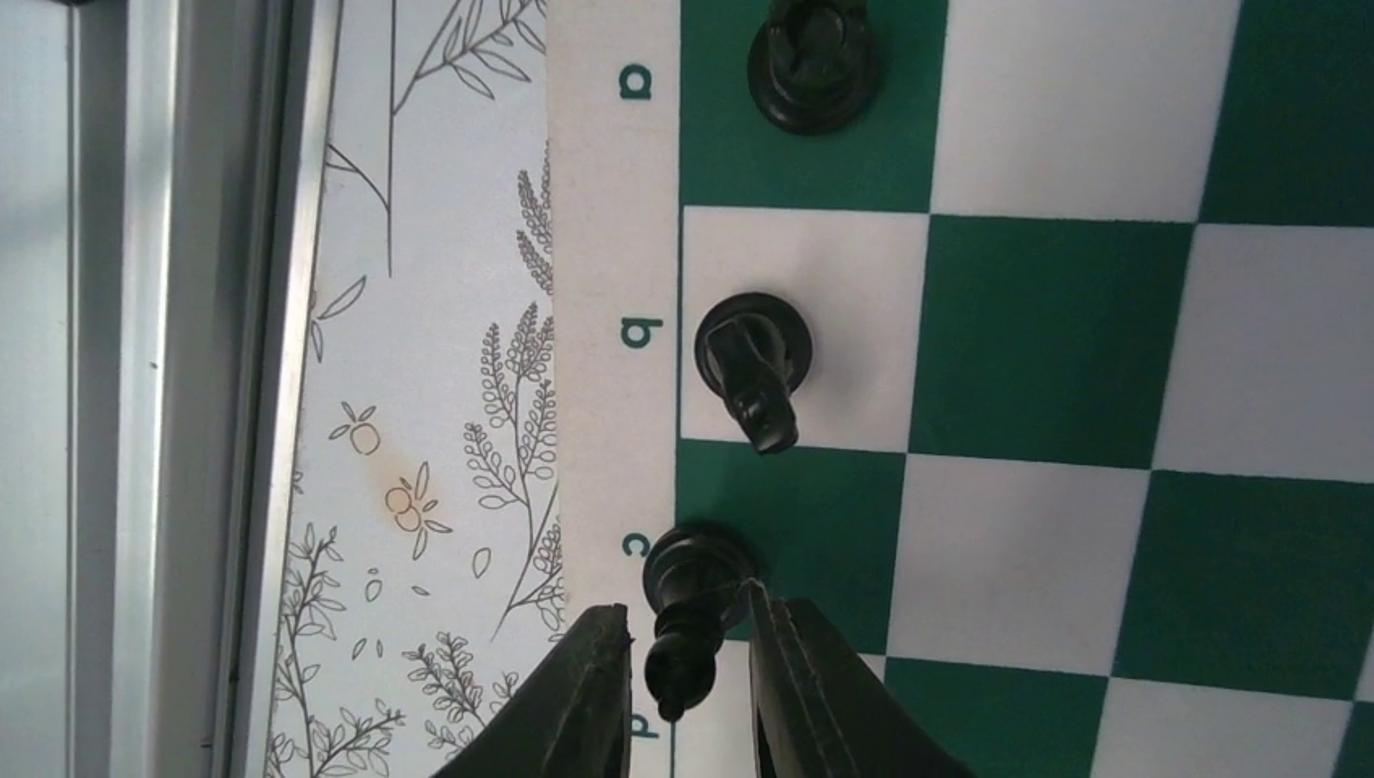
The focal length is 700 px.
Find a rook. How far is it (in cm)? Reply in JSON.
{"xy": [815, 62], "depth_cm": 7.7}
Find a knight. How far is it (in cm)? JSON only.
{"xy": [754, 362], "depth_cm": 8.6}
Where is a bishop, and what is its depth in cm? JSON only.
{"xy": [700, 608], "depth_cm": 10.4}
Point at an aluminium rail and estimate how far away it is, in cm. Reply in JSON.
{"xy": [245, 324], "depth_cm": 12.5}
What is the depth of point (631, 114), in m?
0.106
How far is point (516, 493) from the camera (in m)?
0.125
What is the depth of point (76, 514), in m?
0.134
